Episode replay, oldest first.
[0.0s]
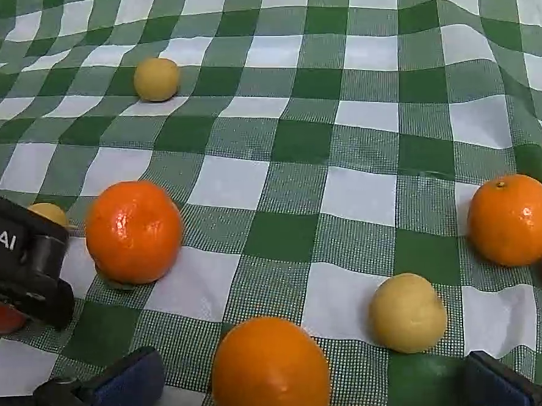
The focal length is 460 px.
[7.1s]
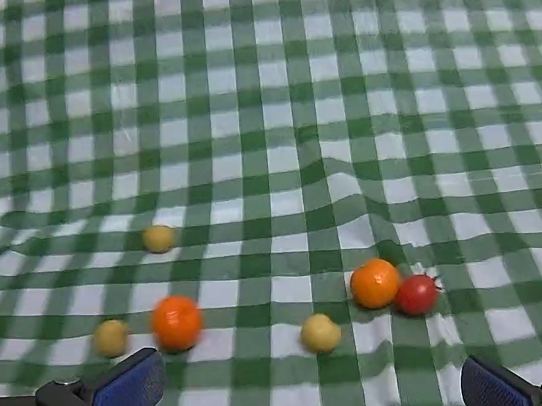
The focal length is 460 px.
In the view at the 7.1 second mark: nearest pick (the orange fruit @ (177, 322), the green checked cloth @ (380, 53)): the orange fruit
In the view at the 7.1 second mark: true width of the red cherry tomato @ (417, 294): 3.0 centimeters
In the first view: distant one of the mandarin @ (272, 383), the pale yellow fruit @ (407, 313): the pale yellow fruit
